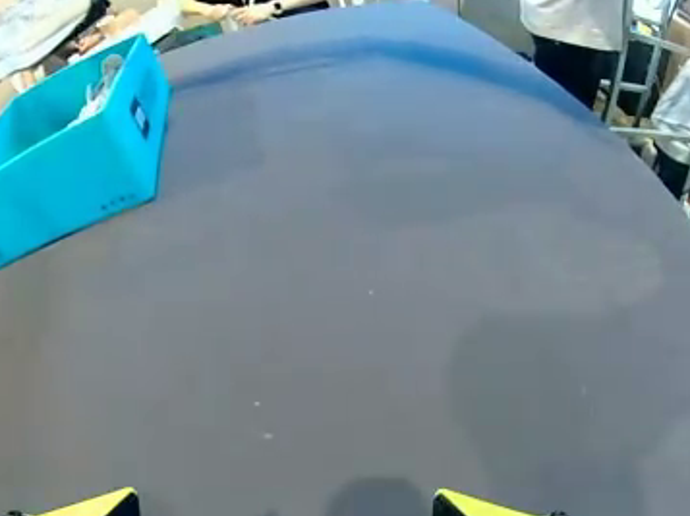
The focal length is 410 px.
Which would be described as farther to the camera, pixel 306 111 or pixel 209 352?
pixel 306 111

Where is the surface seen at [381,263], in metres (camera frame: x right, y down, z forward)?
(0.032, 0.005, 0.363)

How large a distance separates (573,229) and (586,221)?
0.083 ft

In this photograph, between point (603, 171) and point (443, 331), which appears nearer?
point (443, 331)

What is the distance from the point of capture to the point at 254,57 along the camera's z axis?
2.444 ft

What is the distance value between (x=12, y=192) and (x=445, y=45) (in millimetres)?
746

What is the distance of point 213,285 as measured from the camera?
366 mm

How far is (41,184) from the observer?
0.386m

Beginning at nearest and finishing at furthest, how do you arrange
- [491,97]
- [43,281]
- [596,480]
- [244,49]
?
[596,480]
[43,281]
[491,97]
[244,49]

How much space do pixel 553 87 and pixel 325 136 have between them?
405mm

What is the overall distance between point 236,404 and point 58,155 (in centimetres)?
34.6

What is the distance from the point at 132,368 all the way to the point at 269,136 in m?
0.342

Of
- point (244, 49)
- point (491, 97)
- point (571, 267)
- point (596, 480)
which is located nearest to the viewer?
point (596, 480)

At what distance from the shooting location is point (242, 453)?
0.261 meters

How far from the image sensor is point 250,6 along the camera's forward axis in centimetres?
141.6

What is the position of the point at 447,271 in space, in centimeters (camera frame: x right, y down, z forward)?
(9.0, 1.0, 35.2)

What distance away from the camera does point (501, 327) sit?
0.312 meters

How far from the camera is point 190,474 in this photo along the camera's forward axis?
0.251 meters

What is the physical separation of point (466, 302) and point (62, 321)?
40.4cm

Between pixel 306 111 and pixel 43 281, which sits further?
pixel 306 111

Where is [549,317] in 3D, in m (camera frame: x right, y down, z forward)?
(0.174, 0.042, 0.313)

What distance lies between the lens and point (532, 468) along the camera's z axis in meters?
0.237

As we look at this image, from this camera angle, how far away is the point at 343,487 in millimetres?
241
